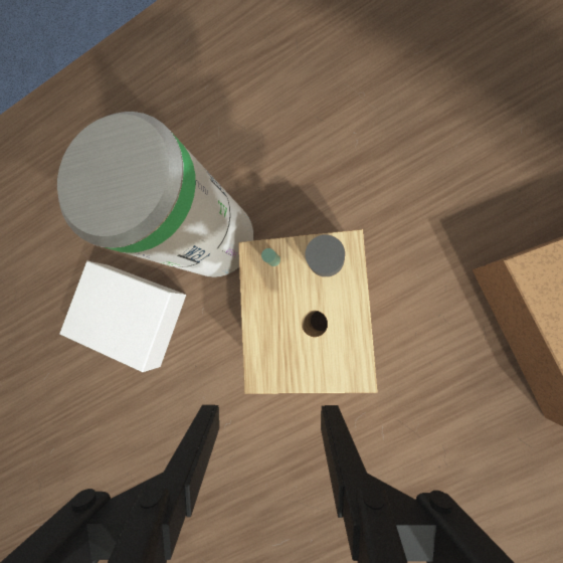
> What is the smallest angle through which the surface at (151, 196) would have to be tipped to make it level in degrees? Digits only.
0
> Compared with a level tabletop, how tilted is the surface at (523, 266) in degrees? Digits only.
0
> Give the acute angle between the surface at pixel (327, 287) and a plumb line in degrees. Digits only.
90
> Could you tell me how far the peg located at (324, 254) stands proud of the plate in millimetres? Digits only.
15
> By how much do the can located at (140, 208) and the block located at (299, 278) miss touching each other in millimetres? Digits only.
10
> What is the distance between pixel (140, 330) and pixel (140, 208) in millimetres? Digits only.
133
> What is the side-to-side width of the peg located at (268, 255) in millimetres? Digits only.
8
